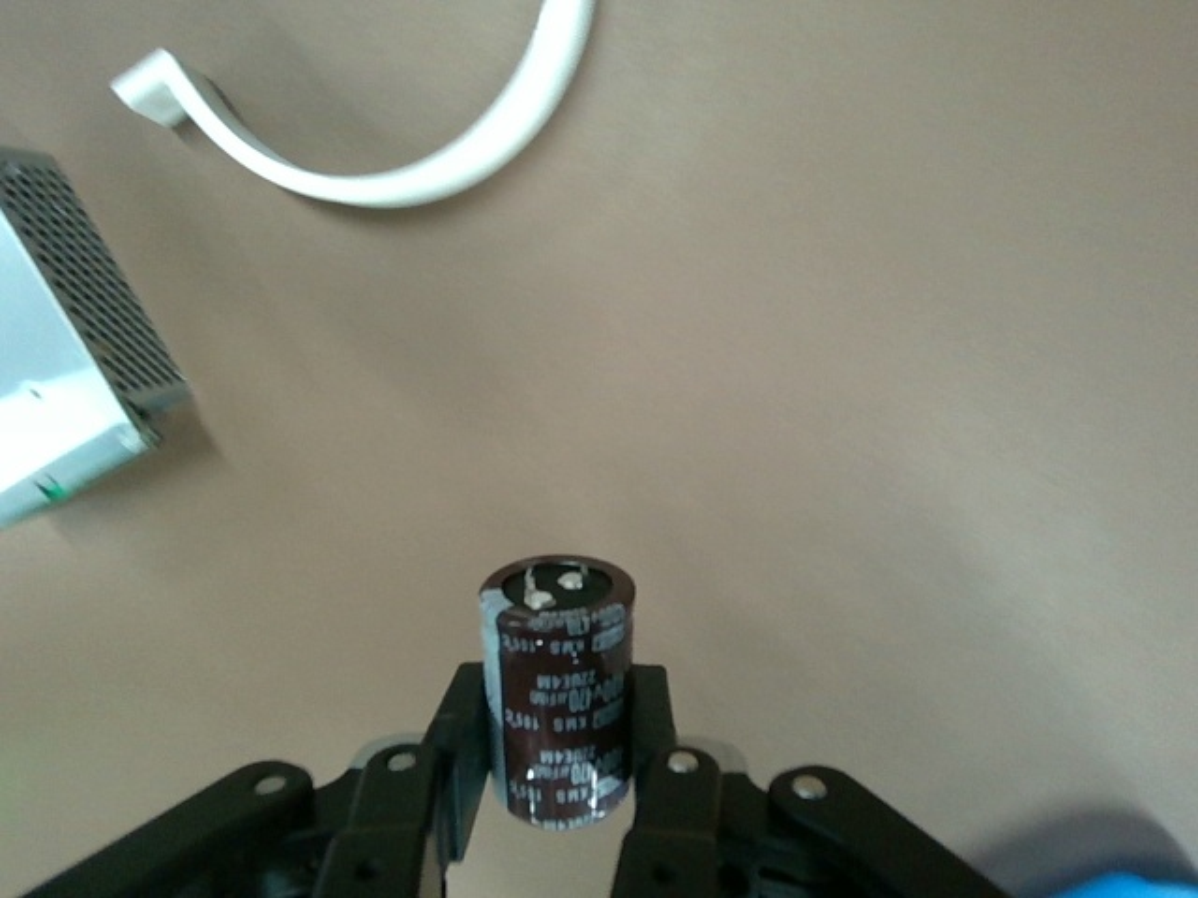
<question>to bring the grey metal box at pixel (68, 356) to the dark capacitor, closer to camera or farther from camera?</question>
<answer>closer</answer>
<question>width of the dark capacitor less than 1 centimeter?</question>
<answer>no</answer>
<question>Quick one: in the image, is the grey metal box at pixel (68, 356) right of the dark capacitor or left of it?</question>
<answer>left</answer>
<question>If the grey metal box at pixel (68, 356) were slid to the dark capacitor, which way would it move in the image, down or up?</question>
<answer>down</answer>
